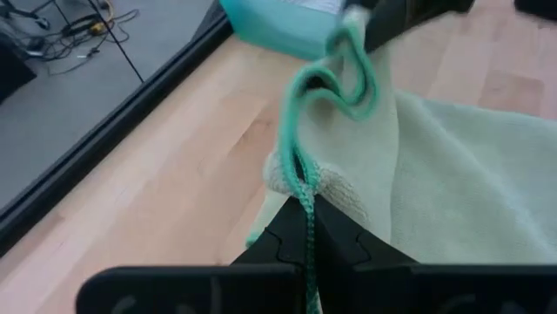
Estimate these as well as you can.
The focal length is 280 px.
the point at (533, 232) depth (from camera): 0.198 m
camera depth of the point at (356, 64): 0.167 m
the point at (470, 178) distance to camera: 0.220 m
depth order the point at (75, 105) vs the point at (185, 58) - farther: the point at (75, 105)
